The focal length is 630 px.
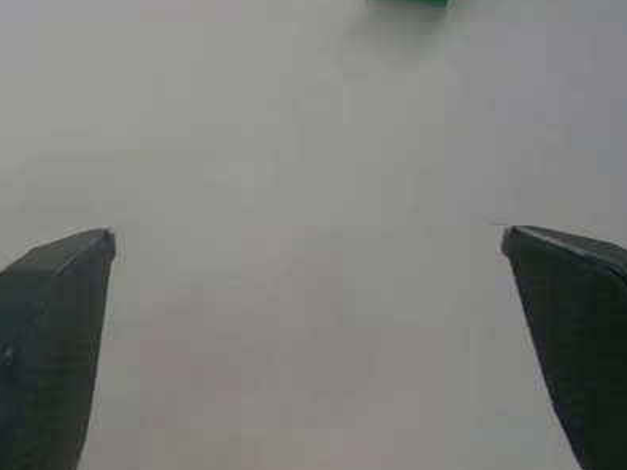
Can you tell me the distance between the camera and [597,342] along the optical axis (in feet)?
0.27

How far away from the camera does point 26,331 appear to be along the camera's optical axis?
6.2cm

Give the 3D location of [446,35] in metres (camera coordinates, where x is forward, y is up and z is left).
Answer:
(0.223, 0.070, -0.046)

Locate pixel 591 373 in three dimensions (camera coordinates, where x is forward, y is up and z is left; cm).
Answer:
(8.2, -1.7, -3.4)

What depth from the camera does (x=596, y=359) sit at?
81 mm

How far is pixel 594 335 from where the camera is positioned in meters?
0.08

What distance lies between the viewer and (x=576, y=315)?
84 millimetres

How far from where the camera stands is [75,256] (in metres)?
0.08

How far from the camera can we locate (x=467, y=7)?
22.9 cm

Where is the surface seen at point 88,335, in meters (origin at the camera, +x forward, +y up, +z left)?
(0.081, -0.013, 0.030)

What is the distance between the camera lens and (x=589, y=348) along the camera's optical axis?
8.2cm

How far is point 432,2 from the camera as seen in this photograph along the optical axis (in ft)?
0.75
